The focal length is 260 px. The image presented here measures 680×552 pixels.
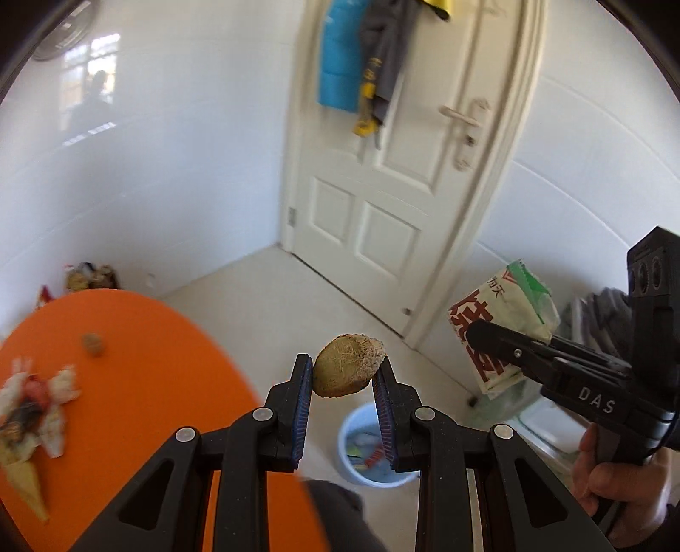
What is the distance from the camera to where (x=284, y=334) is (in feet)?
3.551

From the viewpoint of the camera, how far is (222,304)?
1.127 m

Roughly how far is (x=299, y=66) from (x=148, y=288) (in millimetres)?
1178

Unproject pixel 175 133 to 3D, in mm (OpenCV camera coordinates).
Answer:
(-570, -544, 688)

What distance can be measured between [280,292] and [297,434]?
1.181m

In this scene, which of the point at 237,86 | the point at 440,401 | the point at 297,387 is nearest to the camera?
the point at 297,387

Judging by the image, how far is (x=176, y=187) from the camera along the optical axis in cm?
83.4

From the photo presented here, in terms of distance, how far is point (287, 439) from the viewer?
0.217 ft

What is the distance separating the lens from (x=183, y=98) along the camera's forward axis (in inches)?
24.12

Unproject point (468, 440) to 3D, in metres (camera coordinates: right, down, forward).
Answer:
(0.039, 0.045, 0.061)

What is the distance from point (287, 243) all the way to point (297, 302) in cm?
38.0

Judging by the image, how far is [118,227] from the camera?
75.1 cm

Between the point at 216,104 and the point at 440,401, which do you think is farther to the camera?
the point at 440,401

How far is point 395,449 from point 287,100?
3.772 ft

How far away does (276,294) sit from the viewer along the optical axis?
121.2 centimetres

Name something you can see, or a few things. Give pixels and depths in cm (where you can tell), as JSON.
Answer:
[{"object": "orange counter", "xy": [149, 365]}, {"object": "small brown ball", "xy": [94, 343]}, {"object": "light-blue bin", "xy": [370, 450], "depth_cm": 80.2}]

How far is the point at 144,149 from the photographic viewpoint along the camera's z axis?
25.44 inches

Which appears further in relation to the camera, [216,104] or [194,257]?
[194,257]
